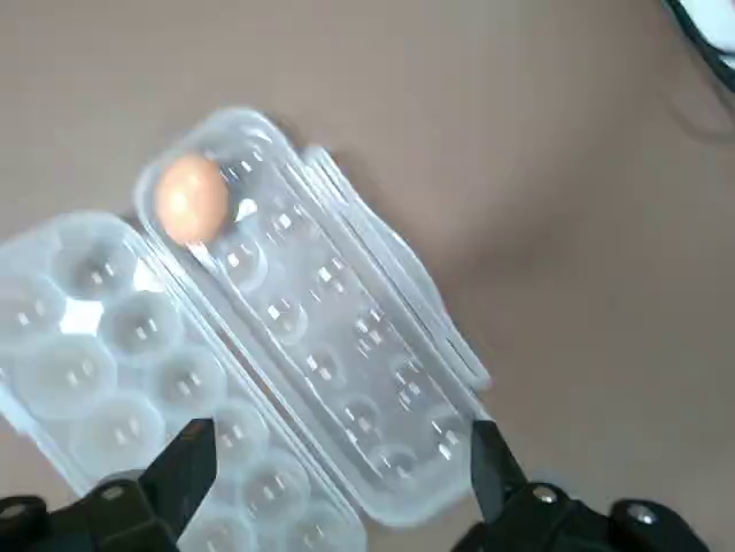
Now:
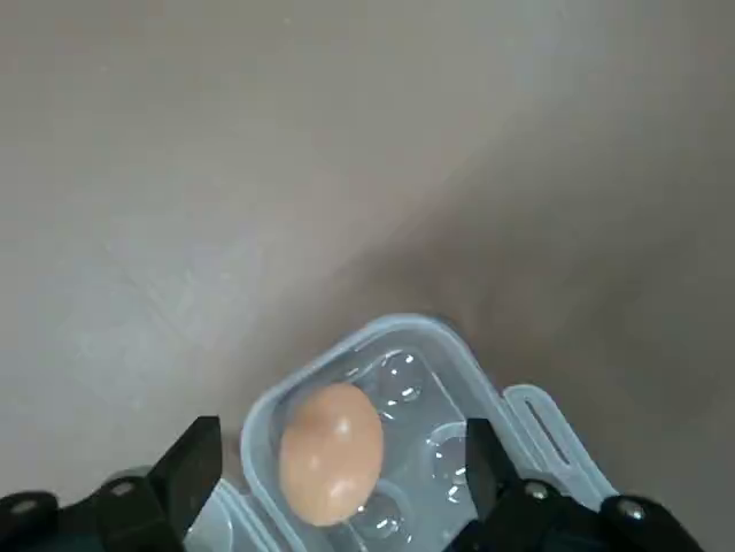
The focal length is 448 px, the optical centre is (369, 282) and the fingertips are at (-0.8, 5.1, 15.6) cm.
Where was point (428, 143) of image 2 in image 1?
out of view
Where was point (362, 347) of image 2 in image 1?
[211, 136]
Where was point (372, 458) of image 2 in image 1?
[216, 202]
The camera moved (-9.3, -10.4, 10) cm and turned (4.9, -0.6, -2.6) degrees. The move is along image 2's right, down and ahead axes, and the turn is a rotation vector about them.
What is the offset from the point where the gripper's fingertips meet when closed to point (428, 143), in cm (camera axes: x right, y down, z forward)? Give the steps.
Same point in image 1: out of view, so can't triangulate
Depth ≈ 20.7 cm
Right of the camera = (x - centre x) × depth / focal length = (428 - 369) × 20.7 / 448 = 2.7 cm
Down from the camera = (y - centre y) × depth / focal length = (143 - 282) × 20.7 / 448 = -6.4 cm
From the fingertips = (right, down, depth) - fingertips = (2.7, -6.4, 20.7) - (-0.8, 5.1, 15.6) = (3.5, -11.5, 5.1) cm
Between the fingers? no
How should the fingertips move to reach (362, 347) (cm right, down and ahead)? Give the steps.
Same point in image 1: (211, 136)
Lens distortion: small
Corrected for the turn = (211, 136) rotated by (-4.9, 0.6, 2.6) degrees = (226, 171)
Disparity in y = 171 - 347 = -176 px
Pixels from centre = 171 - 282 = -111 px
Depth = (focal length × move down - pixels from centre × move ahead) / disparity = (448 × (-10.4) - (-111) × 10) / (-176) = (-4659.2 - (-1110)) / (-176) = -3549.2 / (-176) = 20.2 cm
Right of the camera = (x - centre x) × depth / focal length = (362 - 369) × 20.2 / 448 = -0.3 cm
Down from the camera = (y - centre y) × depth / focal length = (347 - 282) × 20.2 / 448 = 2.9 cm
From the fingertips = (right, down, depth) - fingertips = (-0.3, 2.9, 20.2) - (-0.8, 5.1, 15.6) = (0.5, -2.2, 4.6) cm
Between the fingers? no
